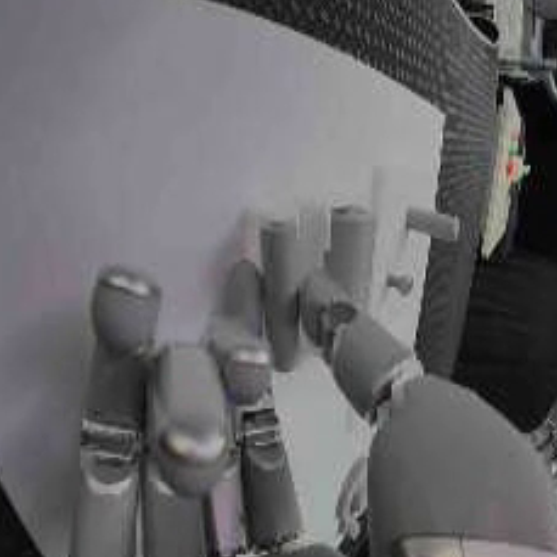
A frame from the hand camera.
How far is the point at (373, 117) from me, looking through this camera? That's 0.191 m.
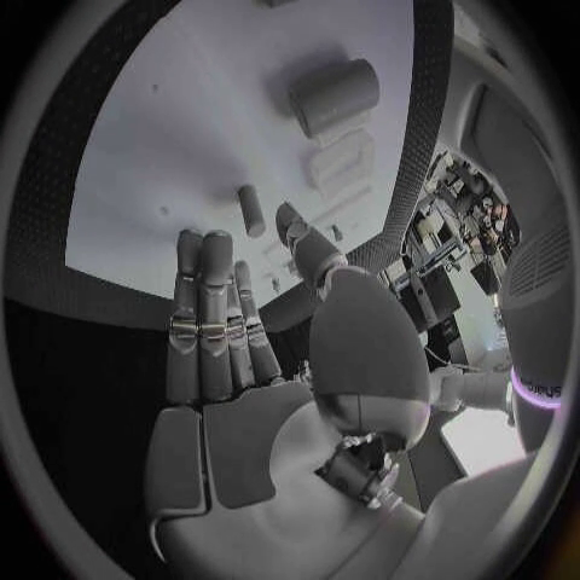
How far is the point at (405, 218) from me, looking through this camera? That's 0.325 m.
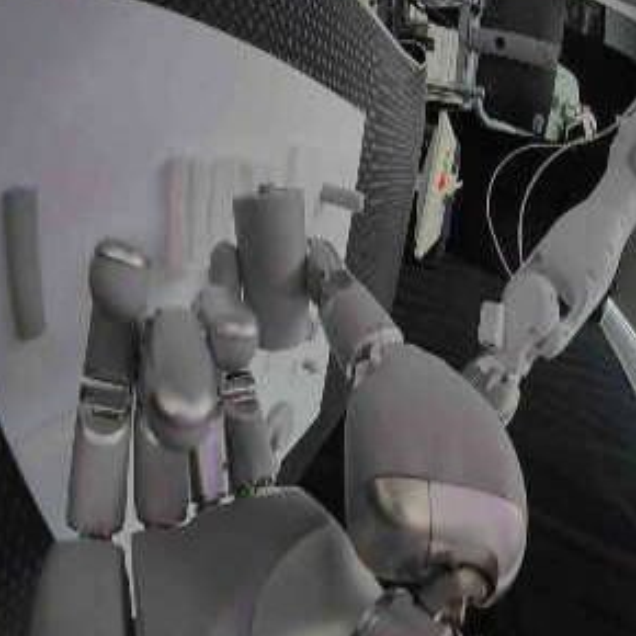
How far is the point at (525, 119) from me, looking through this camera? That's 0.926 m.
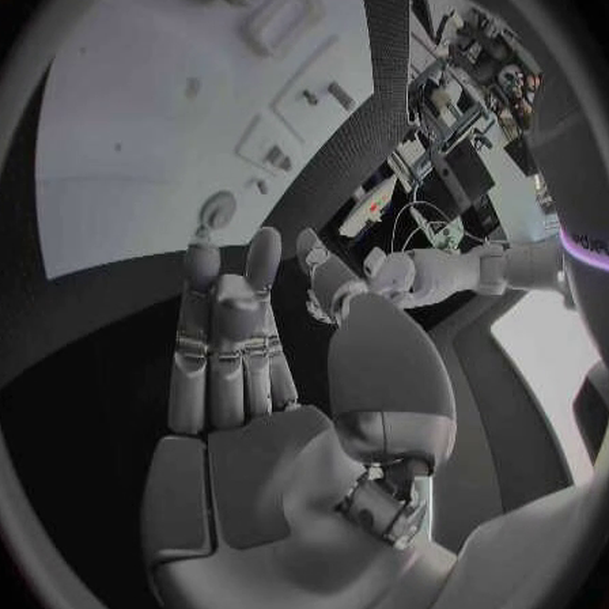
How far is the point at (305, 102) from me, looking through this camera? That's 0.189 m.
